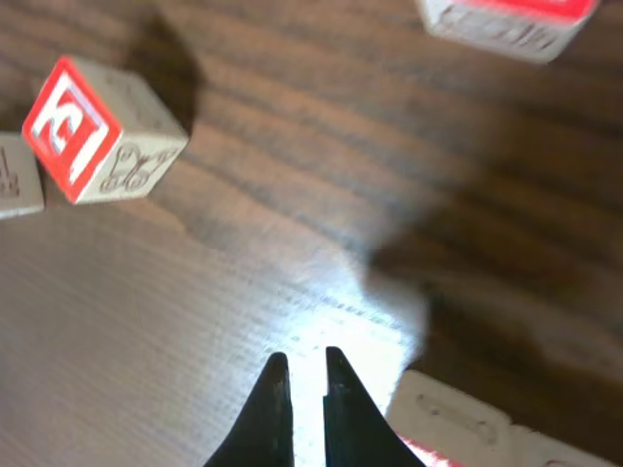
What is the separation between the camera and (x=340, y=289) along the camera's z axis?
0.124 m

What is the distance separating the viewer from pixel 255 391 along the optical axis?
0.247ft

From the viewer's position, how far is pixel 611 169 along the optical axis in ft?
0.317

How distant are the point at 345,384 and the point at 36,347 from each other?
0.165 metres

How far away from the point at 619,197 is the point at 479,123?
0.035m

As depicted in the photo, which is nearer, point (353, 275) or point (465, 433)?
point (465, 433)

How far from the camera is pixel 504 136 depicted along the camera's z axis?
103 mm

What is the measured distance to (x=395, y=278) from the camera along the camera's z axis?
118 millimetres

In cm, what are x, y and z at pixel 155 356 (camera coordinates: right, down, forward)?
(-5.8, 4.6, 15.5)

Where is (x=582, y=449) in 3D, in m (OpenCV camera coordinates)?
(0.068, 0.054, 0.108)

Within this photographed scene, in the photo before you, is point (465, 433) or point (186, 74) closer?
point (465, 433)

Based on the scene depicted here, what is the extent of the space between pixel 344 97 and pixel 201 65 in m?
0.048

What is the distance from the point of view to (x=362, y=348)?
12.4cm

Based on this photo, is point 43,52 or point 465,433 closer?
point 465,433

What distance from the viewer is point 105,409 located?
0.553ft

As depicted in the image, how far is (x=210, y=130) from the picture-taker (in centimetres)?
13.2

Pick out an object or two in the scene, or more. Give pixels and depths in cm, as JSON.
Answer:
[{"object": "red-faced block", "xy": [483, 435], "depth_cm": 9.9}, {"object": "red block", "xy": [97, 129], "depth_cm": 10.9}]

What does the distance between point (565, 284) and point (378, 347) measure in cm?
5.0
